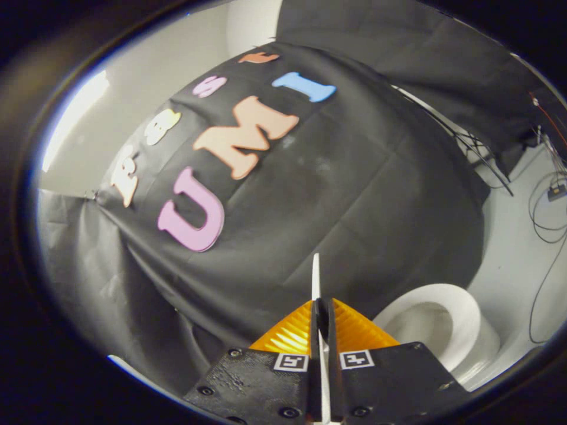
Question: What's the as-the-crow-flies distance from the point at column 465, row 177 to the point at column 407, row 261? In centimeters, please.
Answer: 48.0 centimeters.

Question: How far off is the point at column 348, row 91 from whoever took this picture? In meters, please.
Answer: 0.608 meters.

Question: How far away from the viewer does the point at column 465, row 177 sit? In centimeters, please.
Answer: 48.1 centimeters.

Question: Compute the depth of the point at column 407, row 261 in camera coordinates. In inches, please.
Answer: 20.0 inches.

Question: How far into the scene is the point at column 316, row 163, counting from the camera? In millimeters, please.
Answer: 608 millimeters.

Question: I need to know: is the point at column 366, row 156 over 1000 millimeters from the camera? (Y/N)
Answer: N.

